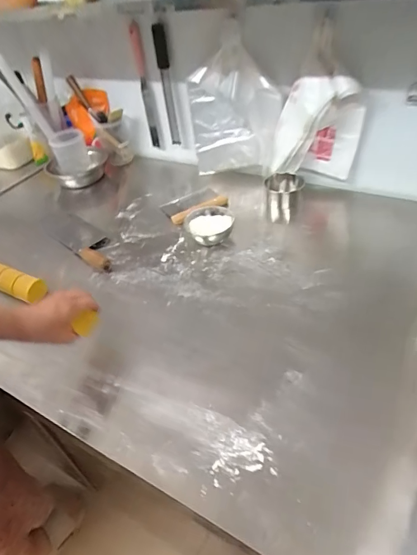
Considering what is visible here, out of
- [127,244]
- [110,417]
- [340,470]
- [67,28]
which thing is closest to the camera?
[340,470]

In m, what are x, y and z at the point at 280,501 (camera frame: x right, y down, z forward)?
(0.090, 0.280, 0.505)

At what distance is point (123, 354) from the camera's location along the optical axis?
716mm

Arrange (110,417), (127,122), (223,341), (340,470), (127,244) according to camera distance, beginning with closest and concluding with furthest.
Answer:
(340,470), (110,417), (223,341), (127,244), (127,122)

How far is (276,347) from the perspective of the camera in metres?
0.666

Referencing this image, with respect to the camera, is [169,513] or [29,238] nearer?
[169,513]

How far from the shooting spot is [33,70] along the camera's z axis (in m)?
1.154

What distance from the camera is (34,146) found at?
129.8 cm

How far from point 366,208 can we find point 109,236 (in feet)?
2.046

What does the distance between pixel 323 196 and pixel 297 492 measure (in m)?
0.718

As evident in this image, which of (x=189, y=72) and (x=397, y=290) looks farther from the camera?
(x=189, y=72)

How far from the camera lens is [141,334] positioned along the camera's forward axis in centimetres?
74.9

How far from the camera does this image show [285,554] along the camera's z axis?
1.516 feet

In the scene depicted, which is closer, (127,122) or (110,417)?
(110,417)

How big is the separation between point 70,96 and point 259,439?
1.081 m

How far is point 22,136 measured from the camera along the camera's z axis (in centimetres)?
132.0

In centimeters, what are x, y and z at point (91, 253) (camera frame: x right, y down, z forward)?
(-26.1, -5.4, 90.6)

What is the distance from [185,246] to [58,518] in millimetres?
957

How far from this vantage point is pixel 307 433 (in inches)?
22.44

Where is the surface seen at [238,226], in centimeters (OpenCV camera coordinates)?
(7.1, -12.2, 96.3)

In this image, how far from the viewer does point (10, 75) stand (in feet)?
3.592

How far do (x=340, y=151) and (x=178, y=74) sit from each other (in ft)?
1.495

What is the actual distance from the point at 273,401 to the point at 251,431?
0.059 metres
